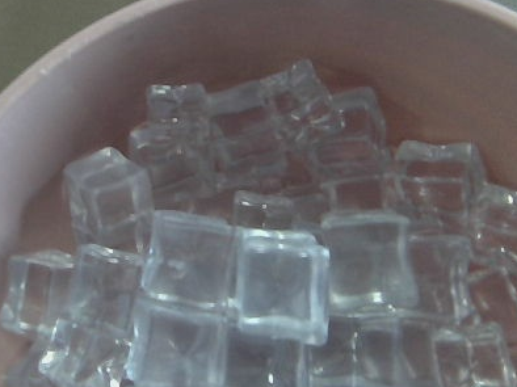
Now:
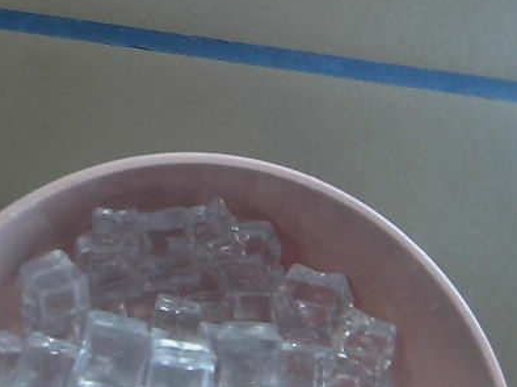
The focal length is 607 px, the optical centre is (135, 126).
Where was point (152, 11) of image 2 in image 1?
out of view
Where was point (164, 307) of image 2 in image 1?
[246, 202]
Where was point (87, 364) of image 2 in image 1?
[157, 272]
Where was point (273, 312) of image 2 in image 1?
[385, 199]
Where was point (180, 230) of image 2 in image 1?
[257, 108]
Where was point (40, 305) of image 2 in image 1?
[92, 211]
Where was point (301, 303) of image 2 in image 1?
[420, 182]
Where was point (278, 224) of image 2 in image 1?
[383, 88]
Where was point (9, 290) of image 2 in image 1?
[54, 199]
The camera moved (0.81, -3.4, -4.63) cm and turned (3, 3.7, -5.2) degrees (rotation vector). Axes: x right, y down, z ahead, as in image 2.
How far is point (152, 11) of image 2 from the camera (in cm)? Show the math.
In image 1: out of view, so can't triangulate
Depth by eye ≈ 29.2 cm
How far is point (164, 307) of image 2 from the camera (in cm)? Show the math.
In image 1: (246, 202)
Lens distortion: small
Corrected for the turn = (246, 202) rotated by (-3, -3.7, 5.2) degrees = (198, 242)
Disparity in y = 242 − 307 = -65 px
Pixels from centre = 242 − 126 = 116 px
Depth = (focal length × move down − pixels from centre × move ahead) / disparity = (607 × (-3.4) − 116 × (-4.63)) / (-65) = (-2063.8 − (-537.08)) / (-65) = -1526.72 / (-65) = 23.5 cm
